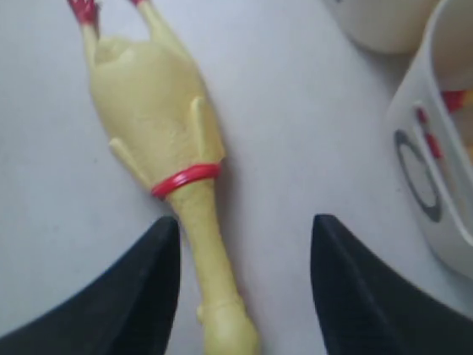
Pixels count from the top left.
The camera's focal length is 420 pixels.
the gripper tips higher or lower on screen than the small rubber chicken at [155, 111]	lower
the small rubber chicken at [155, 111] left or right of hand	left
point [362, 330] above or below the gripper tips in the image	below
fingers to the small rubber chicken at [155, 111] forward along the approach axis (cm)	18
